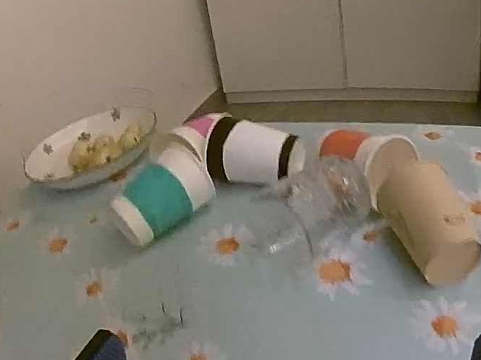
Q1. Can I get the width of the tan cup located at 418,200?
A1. 2.3 in.

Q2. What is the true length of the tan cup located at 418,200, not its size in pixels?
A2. 4.2 in.

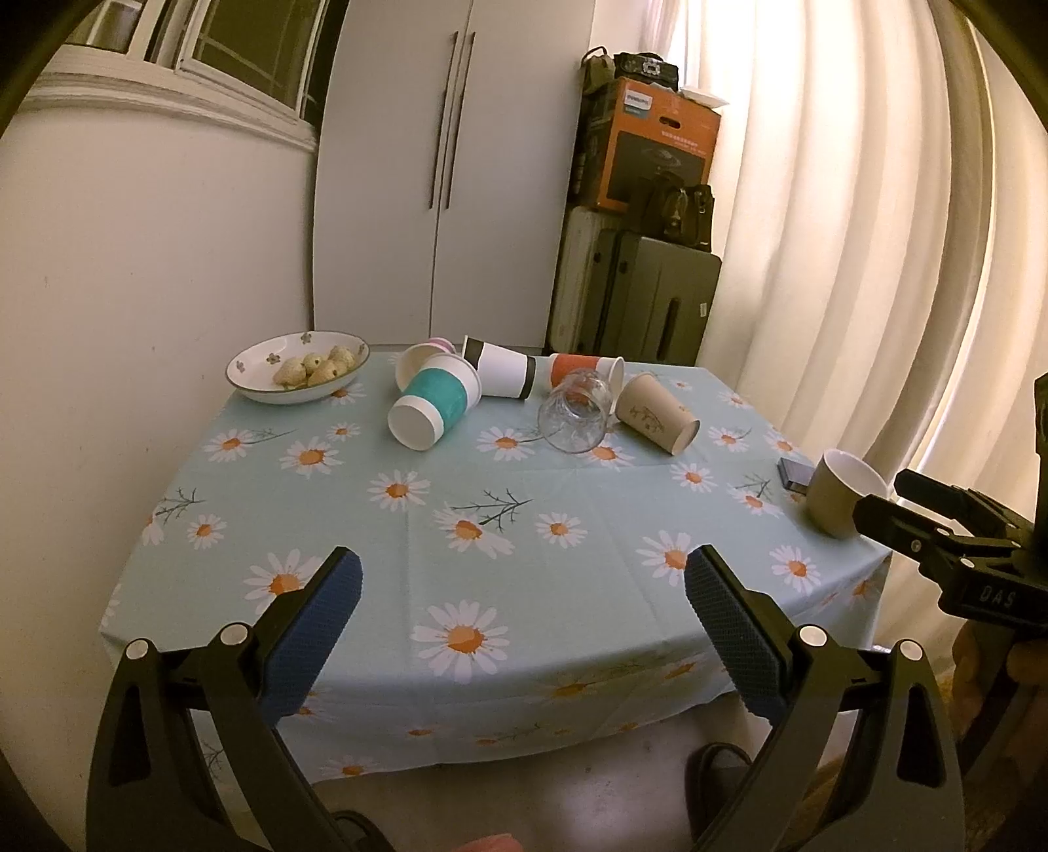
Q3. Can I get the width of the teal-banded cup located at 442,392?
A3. 2.4 in.

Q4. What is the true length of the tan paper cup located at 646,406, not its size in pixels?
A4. 3.9 in.

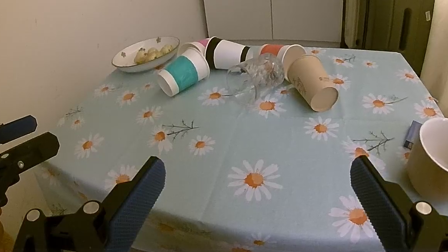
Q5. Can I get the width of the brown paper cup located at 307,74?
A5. 2.2 in.

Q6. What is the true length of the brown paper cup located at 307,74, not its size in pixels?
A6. 4.0 in.

